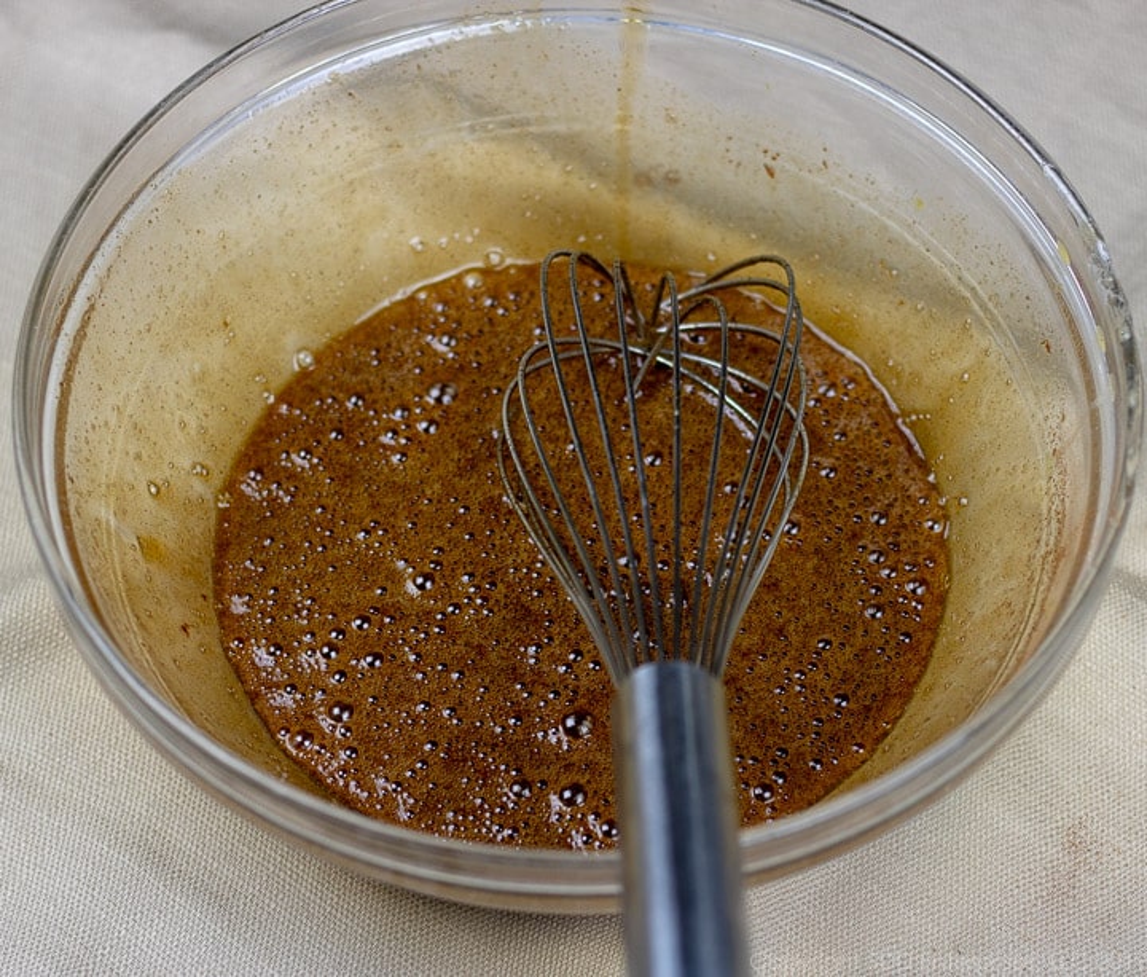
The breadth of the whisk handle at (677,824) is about 0.02 metres.
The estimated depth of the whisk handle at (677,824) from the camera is 0.35 metres.
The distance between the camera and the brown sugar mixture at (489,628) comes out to 0.49 metres.
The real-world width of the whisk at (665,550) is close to 0.06 metres.
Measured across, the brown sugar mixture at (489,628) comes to 0.17 metres.
